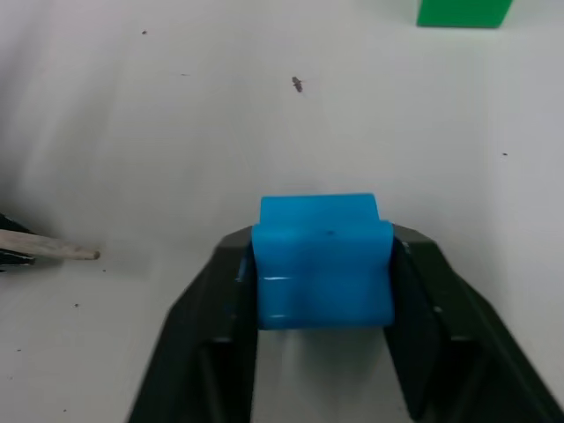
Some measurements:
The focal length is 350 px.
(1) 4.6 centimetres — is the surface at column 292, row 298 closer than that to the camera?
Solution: Nope
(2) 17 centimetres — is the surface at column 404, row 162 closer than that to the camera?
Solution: Yep
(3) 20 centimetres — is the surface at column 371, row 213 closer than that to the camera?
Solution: Yep
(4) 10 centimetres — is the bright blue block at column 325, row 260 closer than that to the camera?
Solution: Yep
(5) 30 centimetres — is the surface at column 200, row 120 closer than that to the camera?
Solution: Yep
